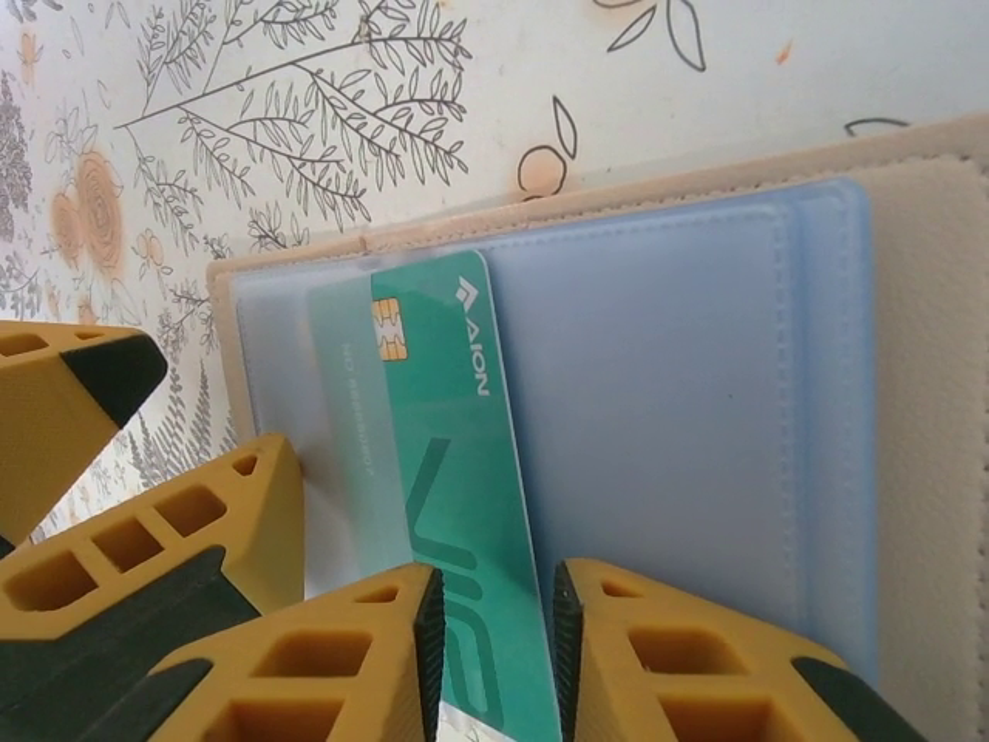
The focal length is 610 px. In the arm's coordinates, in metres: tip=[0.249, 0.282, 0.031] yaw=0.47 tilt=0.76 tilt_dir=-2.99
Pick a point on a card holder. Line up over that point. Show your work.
Card holder: at (665, 402)
Going straight down, the gripper lands at: (536, 568)
Error right in the picture ≈ 0.019 m
Error up in the picture ≈ 0.032 m
Picture right, in the arm's axes = (cos(yaw), sin(yaw)) = (cos(0.47), sin(0.47)) = (0.892, 0.453)
Picture up, in the arm's axes = (-sin(yaw), cos(yaw)) = (-0.453, 0.892)
Move = error right × picture right + error up × picture up = 0.019 × (0.892, 0.453) + 0.032 × (-0.453, 0.892) = (0.002, 0.037) m
New position = tip + move = (0.249, 0.282) + (0.002, 0.037) = (0.251, 0.319) m
Length of the move = √(0.002² + 0.037²) = 0.037 m
Lined up before moving (within 0.02 m)? 0.037 ≥ 0.02, so no
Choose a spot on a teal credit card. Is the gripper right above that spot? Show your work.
Teal credit card: at (448, 464)
Going straight down, the gripper lands at: (536, 568)
Error right in the picture ≈ -0.020 m
Error up in the picture ≈ 0.014 m
Picture right, in the arm's axes = (cos(yaw), sin(yaw)) = (cos(0.47), sin(0.47)) = (0.892, 0.453)
Picture up, in the arm's axes = (-sin(yaw), cos(yaw)) = (-0.453, 0.892)
Move = error right × picture right + error up × picture up = -0.020 × (0.892, 0.453) + 0.014 × (-0.453, 0.892) = (-0.024, 0.003) m
New position = tip + move = (0.249, 0.282) + (-0.024, 0.003) = (0.225, 0.285) m
Length of the move = √((-0.024)² + 0.003²) = 0.024 m
Lined up (within 0.02 m)? 0.024 ≥ 0.02, so no
